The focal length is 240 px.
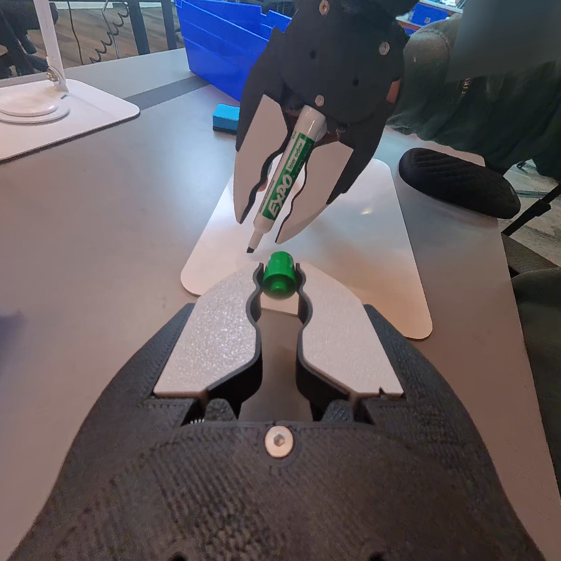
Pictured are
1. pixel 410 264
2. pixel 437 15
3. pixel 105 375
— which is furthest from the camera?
pixel 437 15

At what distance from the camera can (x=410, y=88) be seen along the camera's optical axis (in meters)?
0.194

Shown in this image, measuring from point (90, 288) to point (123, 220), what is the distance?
0.264 feet

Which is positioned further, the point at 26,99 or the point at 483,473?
the point at 26,99

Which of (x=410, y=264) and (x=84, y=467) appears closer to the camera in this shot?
(x=84, y=467)

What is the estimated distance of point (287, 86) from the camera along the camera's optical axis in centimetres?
15.7

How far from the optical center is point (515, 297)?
0.265 m

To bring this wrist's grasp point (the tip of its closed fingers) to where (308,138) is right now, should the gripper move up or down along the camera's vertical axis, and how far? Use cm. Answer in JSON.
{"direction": "up", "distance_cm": 9.1}

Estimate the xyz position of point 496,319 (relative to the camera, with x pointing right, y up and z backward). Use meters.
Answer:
(0.215, -0.039, -0.234)

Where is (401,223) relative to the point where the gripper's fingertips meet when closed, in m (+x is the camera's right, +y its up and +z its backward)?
(0.155, 0.065, -0.158)

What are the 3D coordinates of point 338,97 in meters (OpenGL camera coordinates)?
(0.037, 0.116, -0.150)

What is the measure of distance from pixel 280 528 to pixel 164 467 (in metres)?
0.024

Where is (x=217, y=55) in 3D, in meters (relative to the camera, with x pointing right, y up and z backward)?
(-0.115, 0.410, -0.428)

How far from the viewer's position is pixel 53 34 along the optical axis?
0.993 feet

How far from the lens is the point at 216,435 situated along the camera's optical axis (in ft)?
0.166

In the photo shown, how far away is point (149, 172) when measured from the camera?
283mm

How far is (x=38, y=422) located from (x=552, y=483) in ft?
1.064

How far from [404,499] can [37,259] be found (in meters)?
0.274

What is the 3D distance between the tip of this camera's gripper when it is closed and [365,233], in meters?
0.174

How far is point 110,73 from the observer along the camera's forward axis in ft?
1.428

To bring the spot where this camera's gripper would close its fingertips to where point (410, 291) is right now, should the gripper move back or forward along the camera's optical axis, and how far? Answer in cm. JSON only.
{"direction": "forward", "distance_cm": 9.2}

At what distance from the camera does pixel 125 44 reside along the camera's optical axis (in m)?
2.524

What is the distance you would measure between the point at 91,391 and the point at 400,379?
17.6 centimetres

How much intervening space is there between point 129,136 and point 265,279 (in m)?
0.346

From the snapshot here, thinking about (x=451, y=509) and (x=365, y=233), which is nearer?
(x=451, y=509)

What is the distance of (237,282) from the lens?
0.108 meters

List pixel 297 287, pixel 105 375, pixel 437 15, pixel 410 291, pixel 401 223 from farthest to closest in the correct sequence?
pixel 437 15
pixel 401 223
pixel 410 291
pixel 105 375
pixel 297 287
